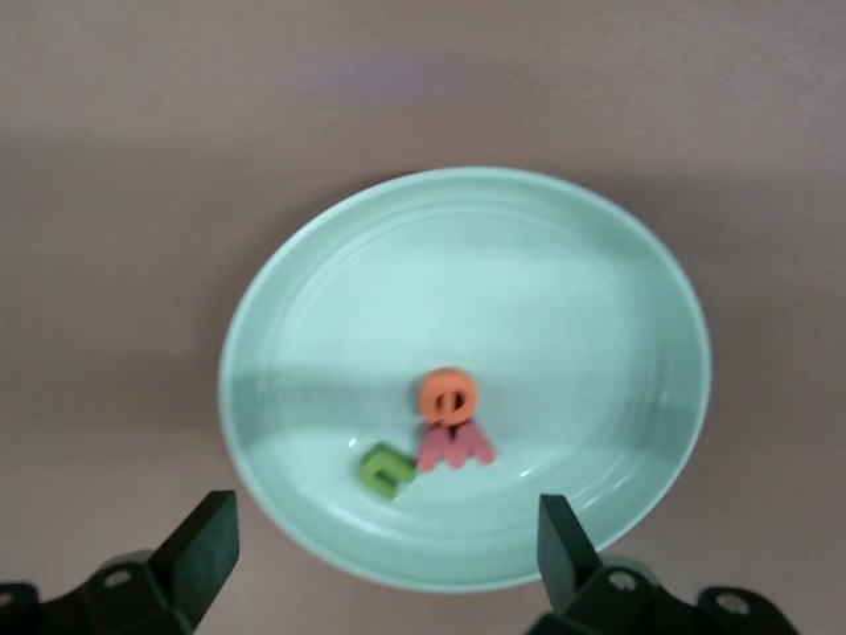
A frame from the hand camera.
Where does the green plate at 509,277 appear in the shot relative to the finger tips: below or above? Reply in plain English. The green plate at 509,277 appears above the finger tips in the shot.
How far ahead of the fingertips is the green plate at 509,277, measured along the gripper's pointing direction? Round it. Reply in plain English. The green plate at 509,277 lies ahead of the gripper tips, along the gripper axis, by 6 centimetres.
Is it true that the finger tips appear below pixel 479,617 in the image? No.
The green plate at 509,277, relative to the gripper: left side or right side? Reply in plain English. The green plate at 509,277 lies to the gripper's right.
